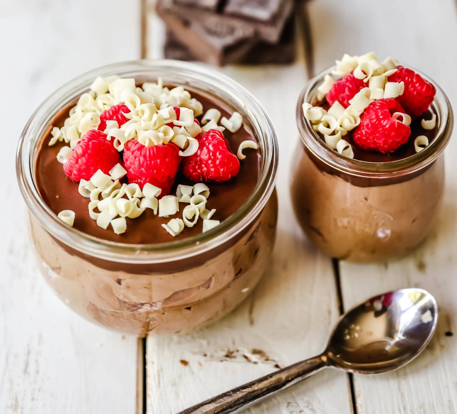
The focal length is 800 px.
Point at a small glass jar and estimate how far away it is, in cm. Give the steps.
Position in the image: (165, 265)
Edges: (124, 332), (204, 67)
Size in the image = sqrt((204 - 124)**2 + (332 - 67)**2) = 277 px
Real size ~ 11.2 cm
Depth = focal length * real size / size in the image = 800 * 11.2 / 277 = 32.3 cm
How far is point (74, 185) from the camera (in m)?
0.322
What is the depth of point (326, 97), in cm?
35.2
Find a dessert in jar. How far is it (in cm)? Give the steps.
Position in the image: (150, 195)
Edges: (131, 62), (170, 332)
Size in the image = sqrt((170 - 131)**2 + (332 - 62)**2) = 273 px
Real size ~ 10.9 cm
Depth = focal length * real size / size in the image = 800 * 10.9 / 273 = 31.9 cm
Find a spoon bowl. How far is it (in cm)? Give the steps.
Position in the image: (384, 332)
Edges: (328, 360), (436, 304)
Size in the image = sqrt((436 - 328)**2 + (360 - 304)**2) = 122 px
Real size ~ 5.4 cm
Depth = focal length * real size / size in the image = 800 * 5.4 / 122 = 35.4 cm
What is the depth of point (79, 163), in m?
0.311
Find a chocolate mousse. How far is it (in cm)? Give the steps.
Position in the image: (149, 219)
Edges: (41, 196), (257, 179)
Size in the image = sqrt((257 - 41)**2 + (196 - 179)**2) = 217 px
Real size ~ 8.7 cm
Depth = focal length * real size / size in the image = 800 * 8.7 / 217 = 32.1 cm
